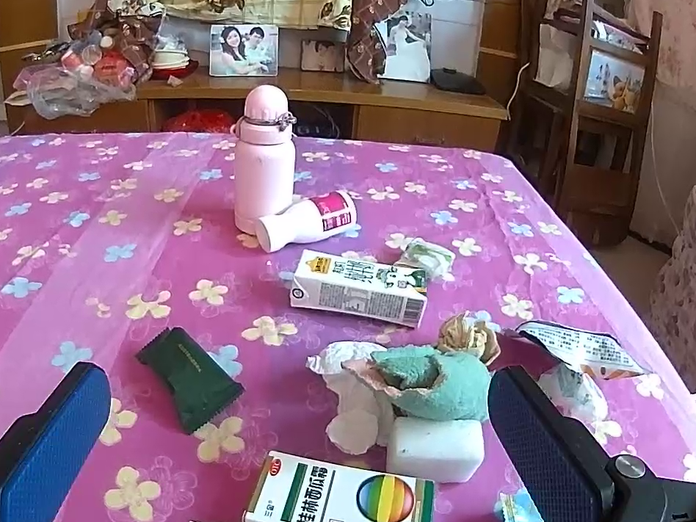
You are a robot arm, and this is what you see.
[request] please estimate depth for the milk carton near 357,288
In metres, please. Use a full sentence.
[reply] From the viewpoint of this photo, the milk carton near 357,288 is 0.386 metres away.
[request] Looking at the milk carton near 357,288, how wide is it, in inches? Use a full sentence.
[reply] A grasp on the milk carton near 357,288 requires a jaw opening of about 2.1 inches.
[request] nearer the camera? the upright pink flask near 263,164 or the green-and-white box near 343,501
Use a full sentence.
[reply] Weighing the upright pink flask near 263,164 against the green-and-white box near 343,501 for camera distance, the nearer is the green-and-white box.
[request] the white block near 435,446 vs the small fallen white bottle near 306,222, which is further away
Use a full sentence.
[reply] Of the white block near 435,446 and the small fallen white bottle near 306,222, the one with the larger depth is the small fallen white bottle.
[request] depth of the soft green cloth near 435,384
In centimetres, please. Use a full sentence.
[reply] The estimated depth of the soft green cloth near 435,384 from the camera is 22.6 centimetres.
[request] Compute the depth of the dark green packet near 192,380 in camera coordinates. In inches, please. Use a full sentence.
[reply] Looking through the camera, the dark green packet near 192,380 is about 11.8 inches away.
